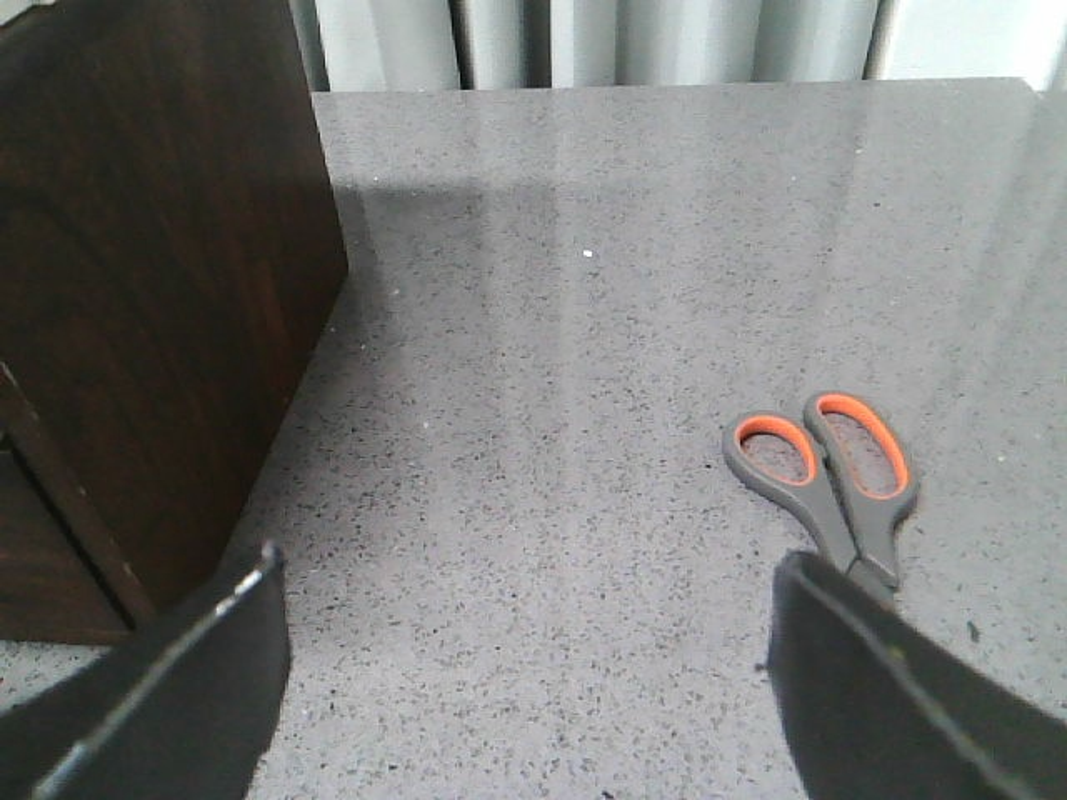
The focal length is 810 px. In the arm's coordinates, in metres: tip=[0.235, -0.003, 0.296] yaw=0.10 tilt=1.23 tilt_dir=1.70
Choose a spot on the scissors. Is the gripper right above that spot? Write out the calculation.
Scissors: at (851, 520)
Going straight down, the gripper lands: below the picture
Gap right in the picture ≈ 0.113 m
Gap up in the picture ≈ 0.146 m
Picture right, in the arm's axes = (cos(yaw), sin(yaw)) = (cos(0.10), sin(0.10)) = (0.995, 0.100)
Picture up, in the arm's axes = (-sin(yaw), cos(yaw)) = (-0.100, 0.995)
Move = gap right × picture right + gap up × picture up = 0.113 × (0.995, 0.100) + 0.146 × (-0.100, 0.995) = (0.098, 0.157) m
Goal = tip + move = (0.235, -0.003) + (0.098, 0.157) = (0.333, 0.154) m
Distance to move = √(0.098² + 0.157²) = 0.185 m
Lined up (within 0.02 m)? 0.185 ≥ 0.02, so no
